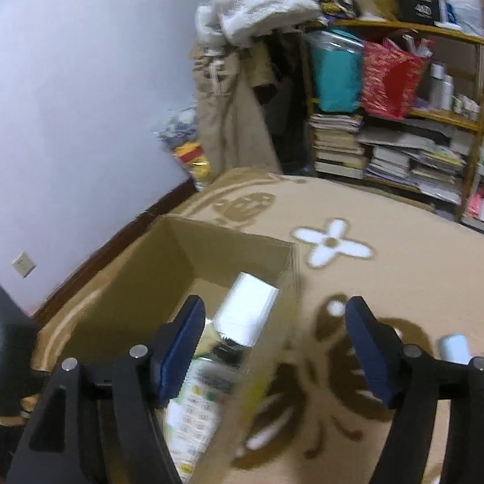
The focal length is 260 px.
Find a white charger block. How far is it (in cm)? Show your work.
Position in the image: (242, 314)
Endpoints: (230, 338), (260, 279)
Size in the image = sqrt((260 - 230)^2 + (338 - 279)^2) = 66 px
Actual size ≈ 6.1 cm
Distance = focal length * actual size / size in the image = 260 * 6.1 / 66 = 24.0 cm
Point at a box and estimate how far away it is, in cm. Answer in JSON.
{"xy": [180, 258], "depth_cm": 27.2}
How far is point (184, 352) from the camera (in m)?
0.081
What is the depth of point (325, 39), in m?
0.666
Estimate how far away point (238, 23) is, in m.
0.507
